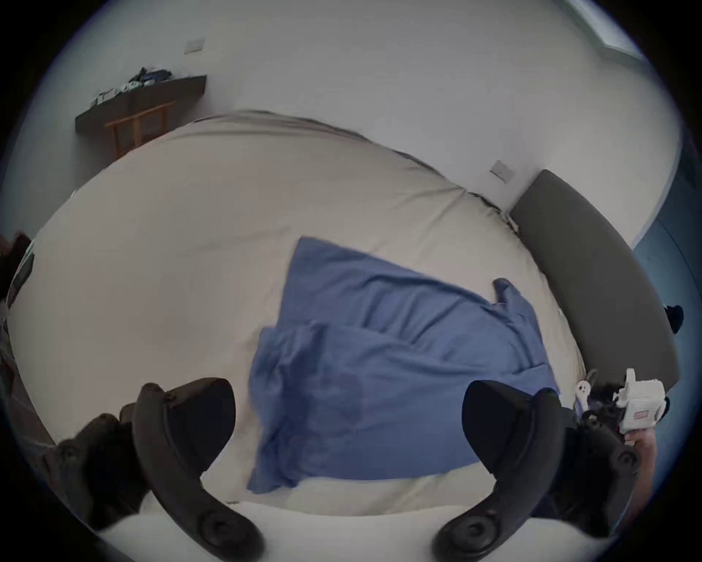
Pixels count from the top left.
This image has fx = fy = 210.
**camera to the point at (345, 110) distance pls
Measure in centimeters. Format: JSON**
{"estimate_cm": 89.2}

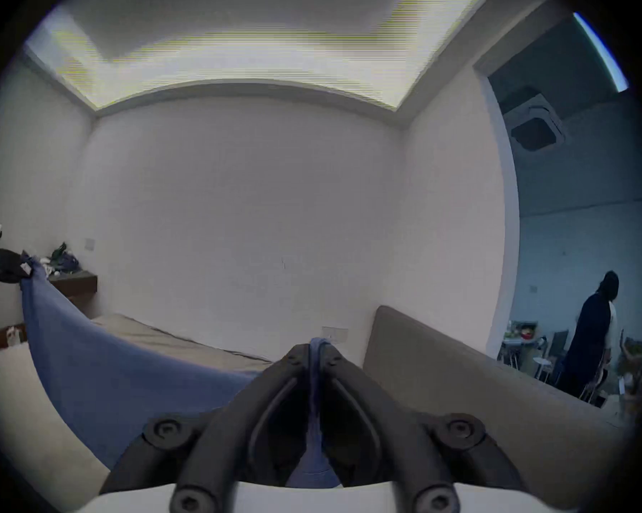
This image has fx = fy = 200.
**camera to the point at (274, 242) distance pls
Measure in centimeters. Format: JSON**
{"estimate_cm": 121.2}

